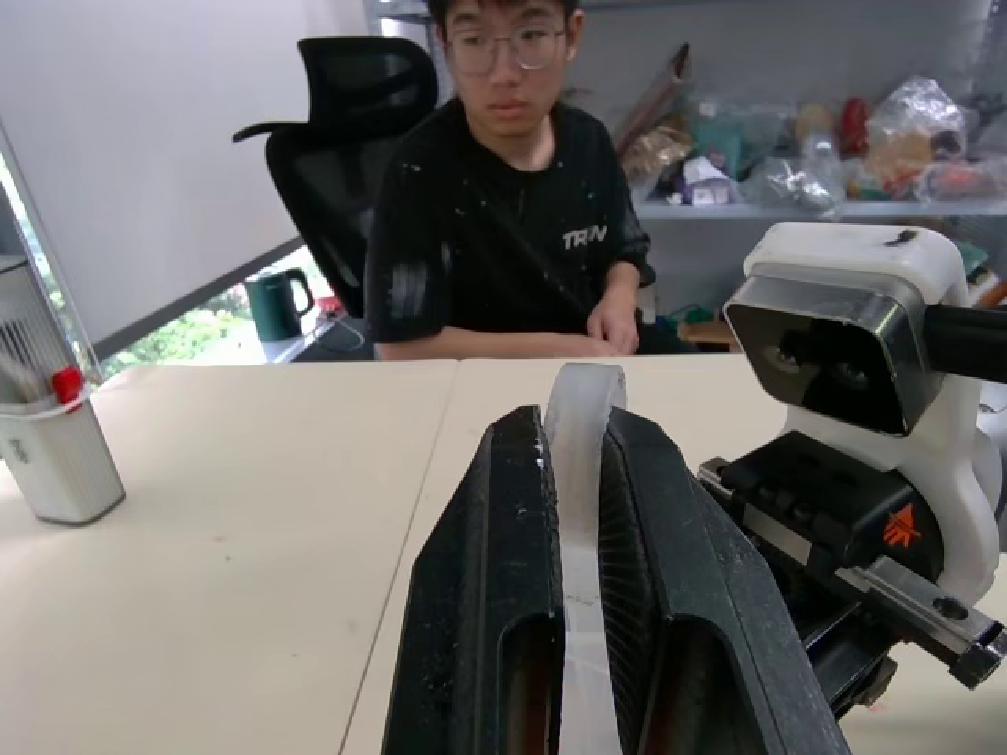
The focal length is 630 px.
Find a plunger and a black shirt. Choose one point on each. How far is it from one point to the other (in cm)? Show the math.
Plunger: at (579, 427), depth ≈ 9.5 cm
Black shirt: at (504, 222), depth ≈ 88.1 cm
Offset across the image ≈ 22.9 cm
Depth offset = 88.1 − 9.5 = 78.6 cm
Distance = √(offset across the image² + depth offset²) = √(22.9² + 78.6²) = 81.9 cm
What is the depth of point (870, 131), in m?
1.33
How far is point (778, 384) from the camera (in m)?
0.16
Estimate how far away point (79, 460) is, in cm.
42.3
